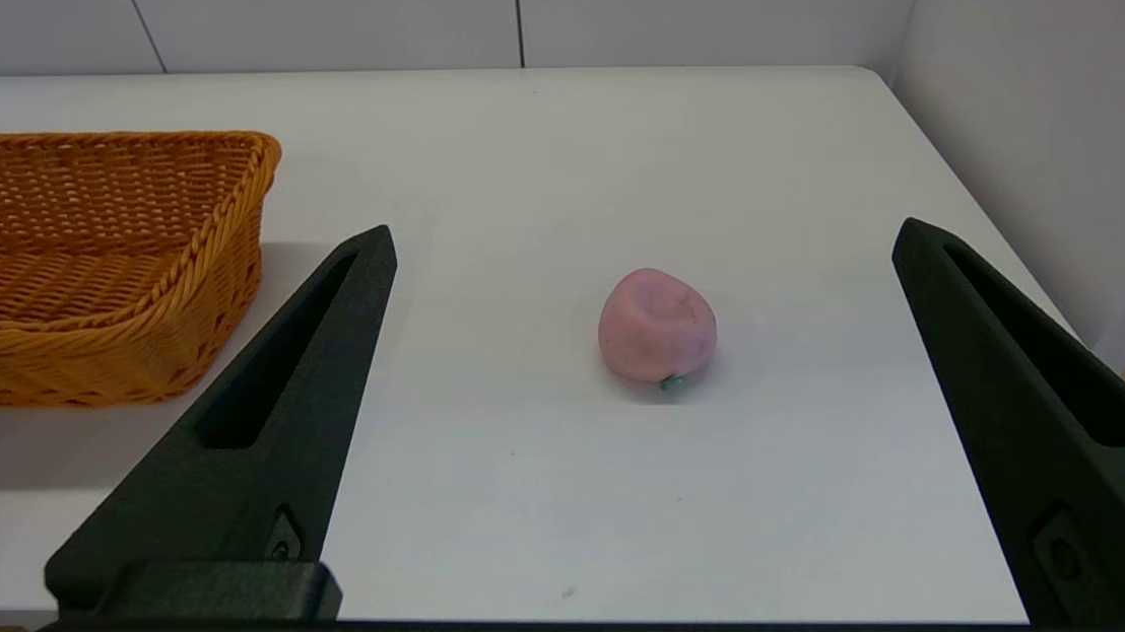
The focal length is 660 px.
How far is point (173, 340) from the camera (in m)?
0.314
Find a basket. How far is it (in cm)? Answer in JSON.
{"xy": [96, 224], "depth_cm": 43.8}
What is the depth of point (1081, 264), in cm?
40.8
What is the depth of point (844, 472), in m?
0.301
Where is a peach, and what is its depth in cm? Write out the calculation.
Location: (656, 316)
Edge pixels: (605, 305), (710, 357)
Size in pixels = √((710 − 605)² + (357 − 305)²) = 117 px
Real size ≈ 5.8 cm
Depth = focal length × real size ÷ size in pixels = 660 × 5.8 ÷ 117 = 32.7 cm
